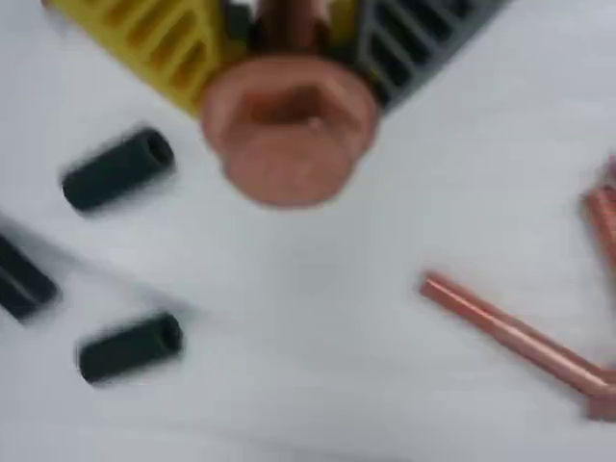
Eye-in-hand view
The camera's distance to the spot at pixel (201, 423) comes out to 24.9 cm.
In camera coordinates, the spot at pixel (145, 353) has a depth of 24.3 cm.
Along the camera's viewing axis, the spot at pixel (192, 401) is 25.3 cm out.
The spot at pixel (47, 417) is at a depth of 24.4 cm.
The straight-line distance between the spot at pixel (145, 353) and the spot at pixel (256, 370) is 6.4 cm.
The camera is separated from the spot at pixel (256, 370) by 26.3 cm.
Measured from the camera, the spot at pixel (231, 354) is 26.5 cm away.
